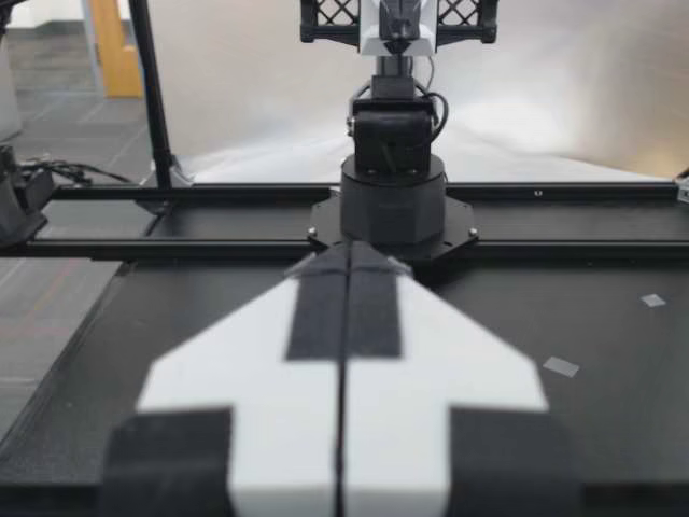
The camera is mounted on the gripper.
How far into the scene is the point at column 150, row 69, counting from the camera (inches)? about 36.8 inches
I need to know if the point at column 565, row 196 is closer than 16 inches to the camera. no
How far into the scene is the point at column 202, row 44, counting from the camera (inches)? about 38.3 inches
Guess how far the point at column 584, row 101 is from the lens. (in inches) about 39.8 inches
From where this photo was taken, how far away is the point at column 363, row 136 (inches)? about 28.8 inches
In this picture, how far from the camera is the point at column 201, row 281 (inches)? about 31.5 inches
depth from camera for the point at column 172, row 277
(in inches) about 31.9 inches
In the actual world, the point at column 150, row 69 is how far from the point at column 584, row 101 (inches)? about 24.5 inches
